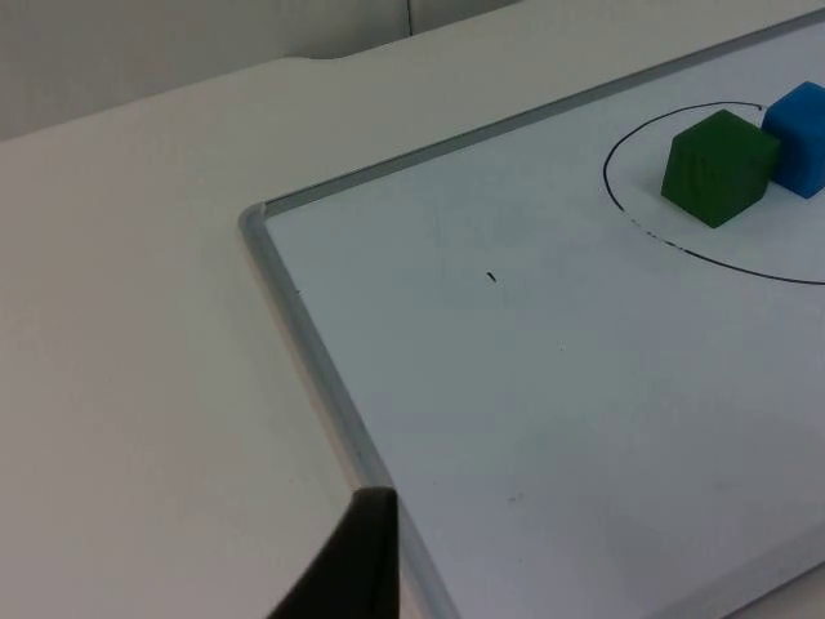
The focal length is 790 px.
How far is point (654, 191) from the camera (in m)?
0.572
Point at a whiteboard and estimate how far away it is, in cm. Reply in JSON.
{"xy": [580, 379], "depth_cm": 46.8}
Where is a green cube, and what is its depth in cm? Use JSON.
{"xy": [723, 160], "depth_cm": 51.2}
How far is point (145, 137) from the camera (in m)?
0.661
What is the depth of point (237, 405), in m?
0.473
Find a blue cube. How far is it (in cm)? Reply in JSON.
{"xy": [794, 119], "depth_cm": 53.1}
